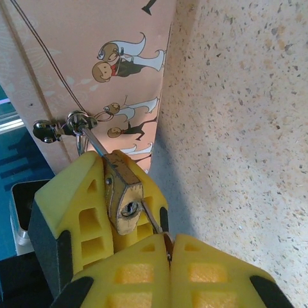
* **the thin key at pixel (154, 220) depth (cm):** 13
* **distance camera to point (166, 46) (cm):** 14
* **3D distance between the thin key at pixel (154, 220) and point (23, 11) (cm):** 11
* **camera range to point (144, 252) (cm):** 8
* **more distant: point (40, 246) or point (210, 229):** point (210, 229)
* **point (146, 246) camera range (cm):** 8
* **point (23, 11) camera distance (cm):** 10
